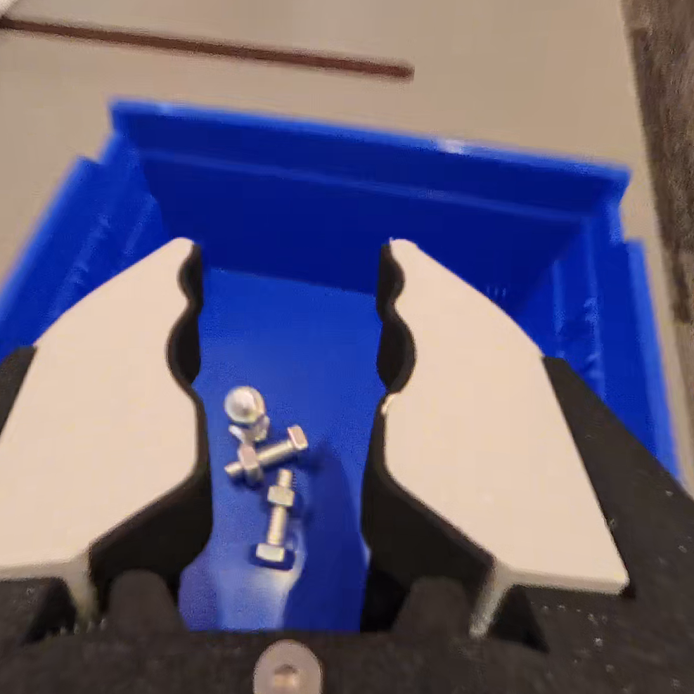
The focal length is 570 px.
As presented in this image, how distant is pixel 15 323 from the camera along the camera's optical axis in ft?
0.605

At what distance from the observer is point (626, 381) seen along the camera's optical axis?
19.6cm

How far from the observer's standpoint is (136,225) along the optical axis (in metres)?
0.256

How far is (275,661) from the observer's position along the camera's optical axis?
5.4cm

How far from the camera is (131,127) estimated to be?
230 mm

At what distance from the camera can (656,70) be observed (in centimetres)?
157.2

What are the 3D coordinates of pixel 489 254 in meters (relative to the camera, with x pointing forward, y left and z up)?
(0.268, -0.064, 0.045)

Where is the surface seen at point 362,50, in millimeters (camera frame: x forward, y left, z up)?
(407, -10, 224)

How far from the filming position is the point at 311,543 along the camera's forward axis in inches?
9.85

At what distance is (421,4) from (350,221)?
0.930 feet

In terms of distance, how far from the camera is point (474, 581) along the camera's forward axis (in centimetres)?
6.9

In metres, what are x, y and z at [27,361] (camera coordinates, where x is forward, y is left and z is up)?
(0.085, 0.050, -0.002)

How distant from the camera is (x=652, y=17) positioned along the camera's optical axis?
1.686 metres
